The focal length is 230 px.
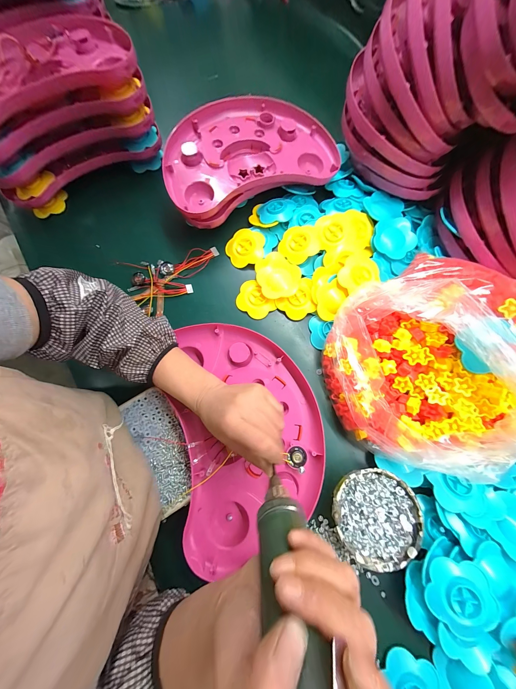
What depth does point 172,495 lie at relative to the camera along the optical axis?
331 millimetres

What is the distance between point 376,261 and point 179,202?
376 millimetres

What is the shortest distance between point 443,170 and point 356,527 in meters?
0.598

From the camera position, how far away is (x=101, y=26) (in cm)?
39.6

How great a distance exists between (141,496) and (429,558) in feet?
1.251

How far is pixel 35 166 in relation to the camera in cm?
44.2

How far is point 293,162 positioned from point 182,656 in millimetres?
695

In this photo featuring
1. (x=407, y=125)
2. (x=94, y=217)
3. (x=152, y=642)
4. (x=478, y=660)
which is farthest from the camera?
(x=94, y=217)

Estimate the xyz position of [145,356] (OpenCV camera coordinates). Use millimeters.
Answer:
(-146, 15, 293)

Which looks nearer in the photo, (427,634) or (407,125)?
(427,634)

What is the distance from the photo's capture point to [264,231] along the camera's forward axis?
46.3 centimetres

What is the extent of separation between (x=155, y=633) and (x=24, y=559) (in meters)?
0.158

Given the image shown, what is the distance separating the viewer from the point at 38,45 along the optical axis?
38.4 cm

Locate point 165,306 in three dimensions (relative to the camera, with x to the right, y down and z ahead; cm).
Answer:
(-17.5, -7.2, 43.0)

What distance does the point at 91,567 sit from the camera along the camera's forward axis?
17.1 centimetres

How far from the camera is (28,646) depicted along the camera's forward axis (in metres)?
0.132

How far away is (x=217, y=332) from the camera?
0.368 meters

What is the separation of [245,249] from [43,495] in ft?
1.418

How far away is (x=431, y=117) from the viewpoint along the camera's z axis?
0.345m

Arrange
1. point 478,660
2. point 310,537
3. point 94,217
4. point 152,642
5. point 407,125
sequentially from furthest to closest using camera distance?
point 94,217 > point 407,125 > point 478,660 > point 152,642 > point 310,537

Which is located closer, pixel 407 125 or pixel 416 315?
pixel 416 315

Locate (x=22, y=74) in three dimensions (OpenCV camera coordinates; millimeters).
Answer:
(-421, -481, 403)

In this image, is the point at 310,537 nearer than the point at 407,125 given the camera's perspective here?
Yes
